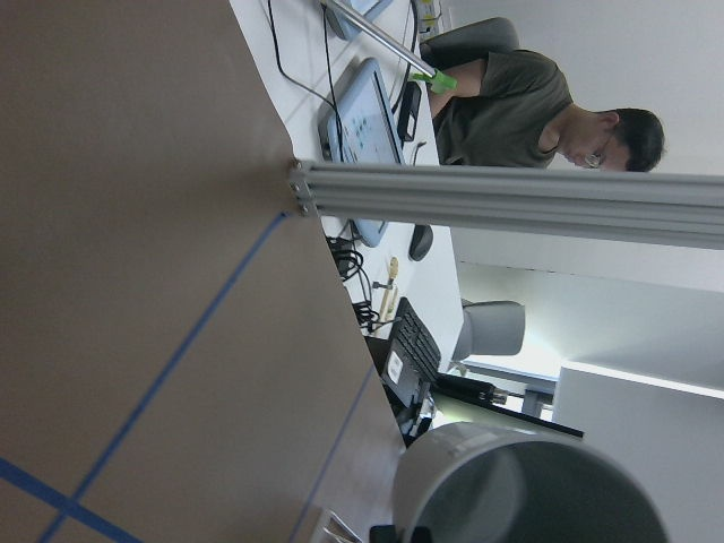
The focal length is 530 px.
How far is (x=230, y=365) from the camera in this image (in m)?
0.548

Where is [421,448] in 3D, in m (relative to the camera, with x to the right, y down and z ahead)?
(0.023, 0.069, 0.209)

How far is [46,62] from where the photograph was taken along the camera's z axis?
33.7cm

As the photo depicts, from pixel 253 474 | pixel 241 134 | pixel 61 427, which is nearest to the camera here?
pixel 61 427

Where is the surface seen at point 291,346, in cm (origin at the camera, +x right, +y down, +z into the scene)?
(-8.8, 8.9, 65.2)

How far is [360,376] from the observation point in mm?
859

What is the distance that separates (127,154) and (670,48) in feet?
7.782

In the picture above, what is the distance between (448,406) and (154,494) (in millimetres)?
803

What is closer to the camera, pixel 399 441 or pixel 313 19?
pixel 313 19

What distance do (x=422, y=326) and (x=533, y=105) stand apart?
715mm

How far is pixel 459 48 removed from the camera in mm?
1532

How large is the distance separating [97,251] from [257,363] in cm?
24.5

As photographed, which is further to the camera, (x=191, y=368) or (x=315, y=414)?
(x=315, y=414)

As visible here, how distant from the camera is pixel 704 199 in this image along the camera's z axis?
424mm

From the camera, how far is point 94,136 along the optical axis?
37.4cm

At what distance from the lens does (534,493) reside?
0.217 m

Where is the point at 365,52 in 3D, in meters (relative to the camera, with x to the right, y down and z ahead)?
(0.006, -0.401, 0.949)

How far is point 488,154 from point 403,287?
636mm

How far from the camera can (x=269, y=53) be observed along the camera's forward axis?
0.705 m

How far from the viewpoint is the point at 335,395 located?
78.5cm

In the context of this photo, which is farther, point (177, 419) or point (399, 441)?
point (399, 441)

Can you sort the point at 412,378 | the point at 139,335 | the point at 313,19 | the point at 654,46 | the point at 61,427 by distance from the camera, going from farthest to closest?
the point at 654,46 → the point at 412,378 → the point at 313,19 → the point at 139,335 → the point at 61,427

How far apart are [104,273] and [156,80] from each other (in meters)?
0.157
